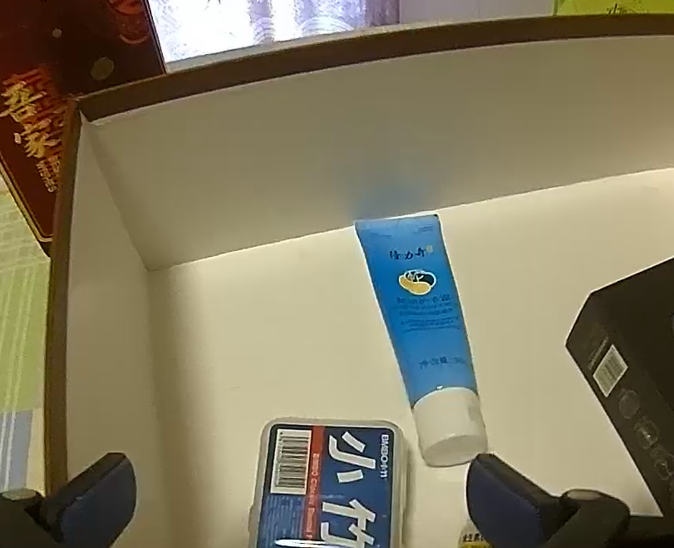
What depth does the camera see the blue tube at? [cm]
Answer "none" if you can't see it. -> 29.0 cm
How far from the camera would you say pixel x=199, y=214 is? [cm] -> 30.2 cm
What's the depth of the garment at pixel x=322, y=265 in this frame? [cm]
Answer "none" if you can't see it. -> none
I need to know if the blue label at pixel x=324, y=525 is closer than 10 cm to the camera. Yes or no? Answer "none" if you can't see it. -> no
Where along the depth axis is pixel x=305, y=195, counting from the camera? [cm] -> 31.1 cm
What depth does the camera see the large white-lined box at pixel x=390, y=155 at? [cm]
Answer "none" if you can't see it. -> 30.2 cm
Who is nearer to the camera, pixel x=63, y=248 or the dark red carton? Answer "none" if you can't see it. -> pixel x=63, y=248
